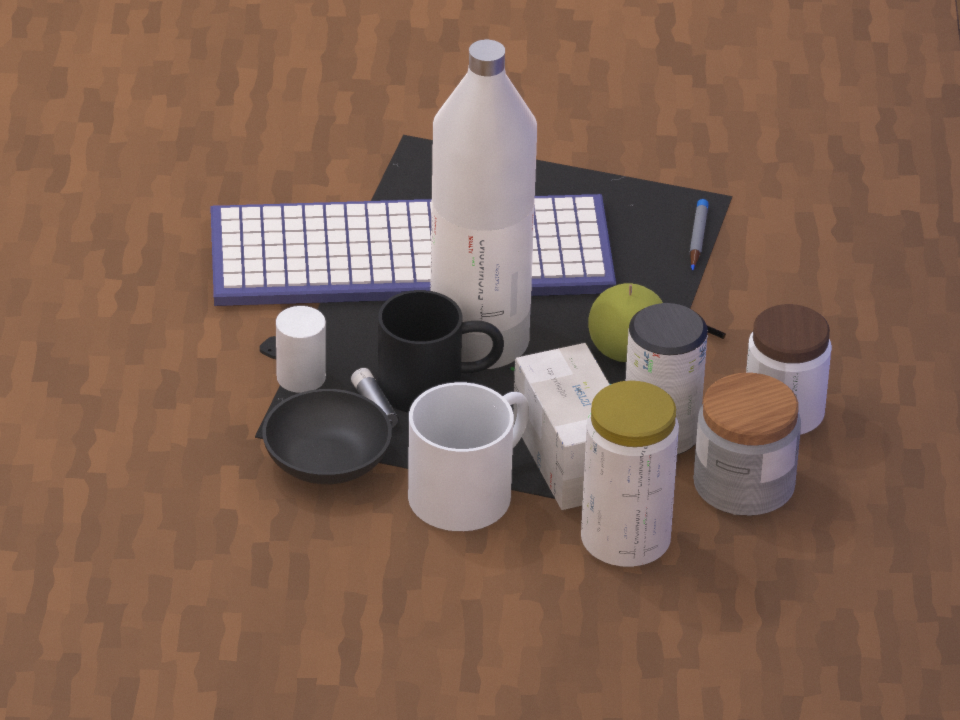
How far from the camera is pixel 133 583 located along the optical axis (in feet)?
10.431

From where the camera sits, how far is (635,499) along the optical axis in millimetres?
3150

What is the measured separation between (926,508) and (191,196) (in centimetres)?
75.9

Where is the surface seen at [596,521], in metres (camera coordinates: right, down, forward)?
(0.095, 0.132, 3.181)

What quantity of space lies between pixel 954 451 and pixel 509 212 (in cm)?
43.3

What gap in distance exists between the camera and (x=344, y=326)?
135.07 inches

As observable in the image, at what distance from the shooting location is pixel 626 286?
3382 millimetres

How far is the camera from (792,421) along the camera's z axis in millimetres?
3209

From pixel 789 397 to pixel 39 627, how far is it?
64.6cm

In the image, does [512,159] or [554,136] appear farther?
[554,136]

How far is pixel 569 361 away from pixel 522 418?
0.212 ft

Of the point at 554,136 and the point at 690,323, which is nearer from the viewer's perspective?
the point at 690,323

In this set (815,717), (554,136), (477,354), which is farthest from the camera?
(554,136)

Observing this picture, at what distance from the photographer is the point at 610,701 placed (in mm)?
3088

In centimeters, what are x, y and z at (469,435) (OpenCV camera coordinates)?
(-0.9, 6.4, 327.4)

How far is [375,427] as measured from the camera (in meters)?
3.303

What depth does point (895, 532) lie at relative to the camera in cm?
324.5
